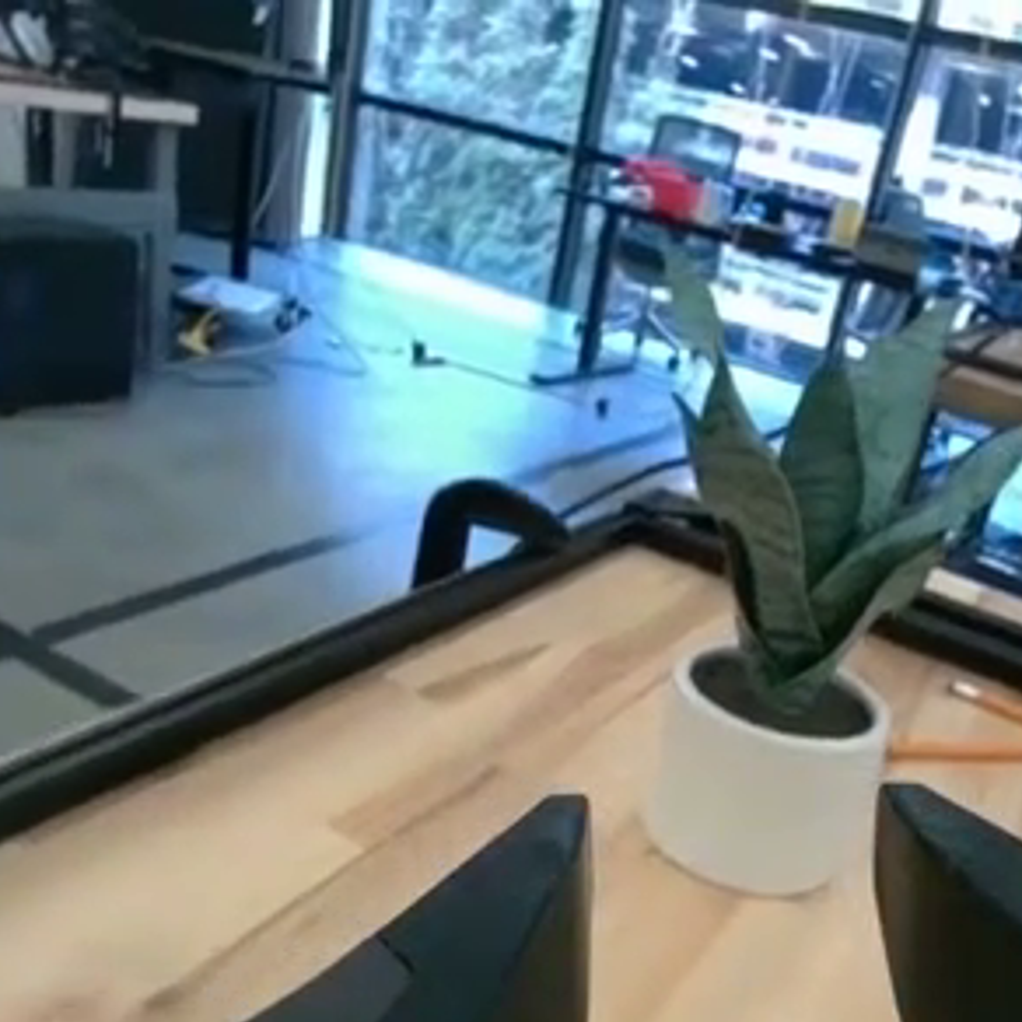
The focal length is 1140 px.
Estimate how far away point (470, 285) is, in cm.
532.7
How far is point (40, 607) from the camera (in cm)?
234.6
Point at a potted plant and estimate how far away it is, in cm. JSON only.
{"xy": [771, 736], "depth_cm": 45.0}
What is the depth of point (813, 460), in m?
0.43
